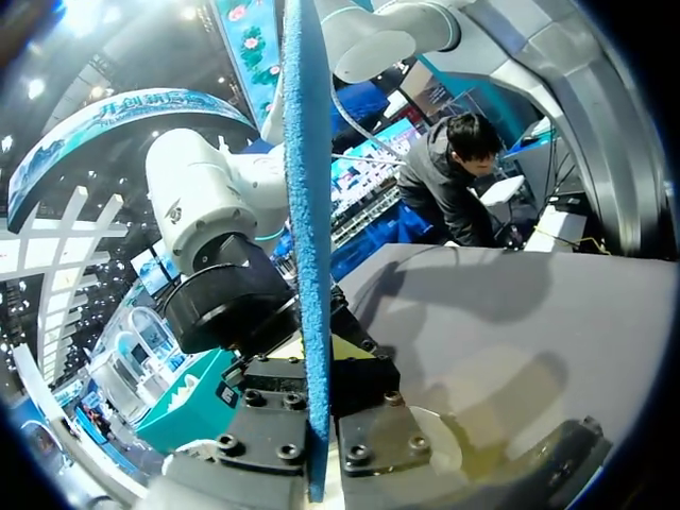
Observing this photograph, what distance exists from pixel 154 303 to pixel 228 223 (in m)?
7.425

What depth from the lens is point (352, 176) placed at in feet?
7.787

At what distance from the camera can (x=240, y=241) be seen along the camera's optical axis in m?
0.170

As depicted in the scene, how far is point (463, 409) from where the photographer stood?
155 mm

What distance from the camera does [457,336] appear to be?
0.837 ft

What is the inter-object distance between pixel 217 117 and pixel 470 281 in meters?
5.503

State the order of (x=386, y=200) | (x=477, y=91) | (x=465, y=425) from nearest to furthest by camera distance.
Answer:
1. (x=465, y=425)
2. (x=477, y=91)
3. (x=386, y=200)

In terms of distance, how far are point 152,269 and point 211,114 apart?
15.656 feet

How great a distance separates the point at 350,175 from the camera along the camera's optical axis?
2.373m

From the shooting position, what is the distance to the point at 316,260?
0.051 meters

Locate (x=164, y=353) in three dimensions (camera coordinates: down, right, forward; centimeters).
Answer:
(237.1, -403.5, 387.7)

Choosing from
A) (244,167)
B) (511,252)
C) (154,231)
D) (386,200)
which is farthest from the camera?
(154,231)

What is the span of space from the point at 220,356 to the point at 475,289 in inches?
22.22

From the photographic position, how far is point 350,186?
2382 millimetres

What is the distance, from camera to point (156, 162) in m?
0.186

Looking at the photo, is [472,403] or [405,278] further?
[405,278]

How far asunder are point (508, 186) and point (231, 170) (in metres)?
1.715

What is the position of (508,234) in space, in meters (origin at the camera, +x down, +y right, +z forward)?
(-0.171, 1.499, 1.483)

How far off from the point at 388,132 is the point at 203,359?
99.57 inches

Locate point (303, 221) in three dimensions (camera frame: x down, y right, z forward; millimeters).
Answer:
(-7, -6, 49)

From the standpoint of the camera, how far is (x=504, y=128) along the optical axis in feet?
4.363

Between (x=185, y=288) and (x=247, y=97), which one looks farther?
(x=247, y=97)

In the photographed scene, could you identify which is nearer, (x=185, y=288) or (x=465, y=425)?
(x=185, y=288)
